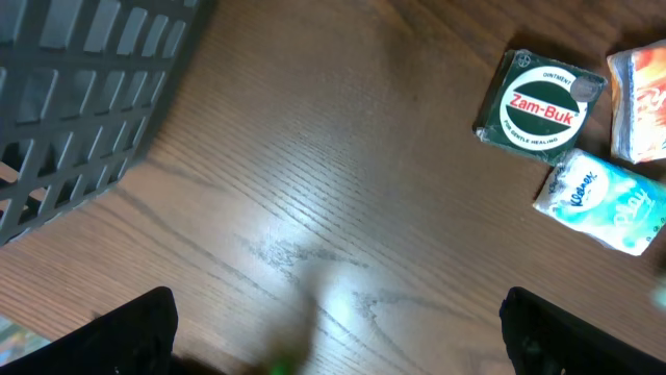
Input: Quick one: is the dark green Zam-Buk tin under 4 in wide? (yes/no)
Output: Yes
